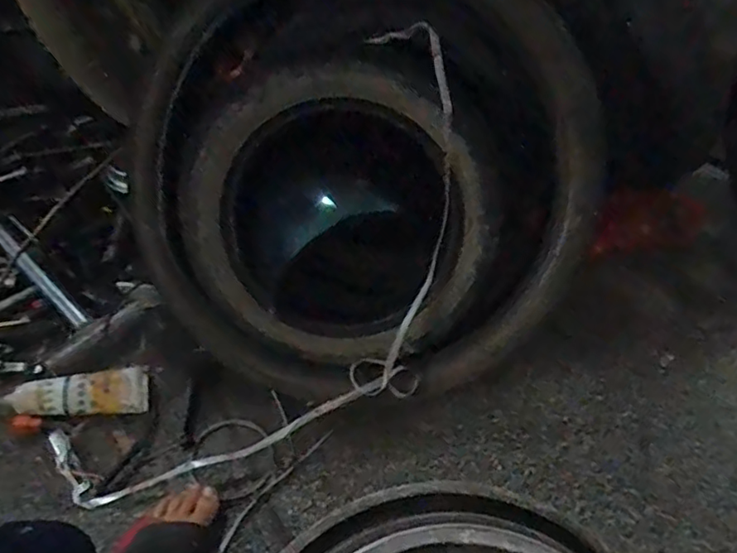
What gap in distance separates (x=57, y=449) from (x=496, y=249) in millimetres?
601

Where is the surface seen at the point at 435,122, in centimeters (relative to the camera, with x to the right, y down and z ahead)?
(7.2, -16.6, 62.8)

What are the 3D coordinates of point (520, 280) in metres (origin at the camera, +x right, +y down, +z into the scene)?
(0.178, 0.004, 0.681)

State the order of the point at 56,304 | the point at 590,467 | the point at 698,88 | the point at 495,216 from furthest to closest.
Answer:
the point at 698,88
the point at 56,304
the point at 590,467
the point at 495,216

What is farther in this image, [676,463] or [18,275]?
[18,275]

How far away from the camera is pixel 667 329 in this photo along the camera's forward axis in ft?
2.901

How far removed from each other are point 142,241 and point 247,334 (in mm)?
248

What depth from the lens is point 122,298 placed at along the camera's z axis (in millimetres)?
868

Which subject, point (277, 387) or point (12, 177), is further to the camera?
point (12, 177)

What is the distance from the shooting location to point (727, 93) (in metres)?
0.998

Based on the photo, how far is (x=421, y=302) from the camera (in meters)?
0.678

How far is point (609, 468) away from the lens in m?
0.732

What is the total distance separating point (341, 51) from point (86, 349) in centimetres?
52.3

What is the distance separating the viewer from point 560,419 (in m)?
0.775

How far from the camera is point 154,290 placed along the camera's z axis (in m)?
0.833

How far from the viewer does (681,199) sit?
1045mm

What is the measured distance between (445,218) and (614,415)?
37.5 cm

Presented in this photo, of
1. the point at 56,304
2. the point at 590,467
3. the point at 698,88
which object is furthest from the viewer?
the point at 698,88

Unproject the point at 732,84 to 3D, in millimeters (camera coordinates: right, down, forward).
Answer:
(620, -327, 990)

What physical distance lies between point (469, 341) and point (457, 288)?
0.070m

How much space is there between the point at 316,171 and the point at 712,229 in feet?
2.449

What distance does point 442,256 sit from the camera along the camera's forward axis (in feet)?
2.185

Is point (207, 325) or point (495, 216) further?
point (207, 325)
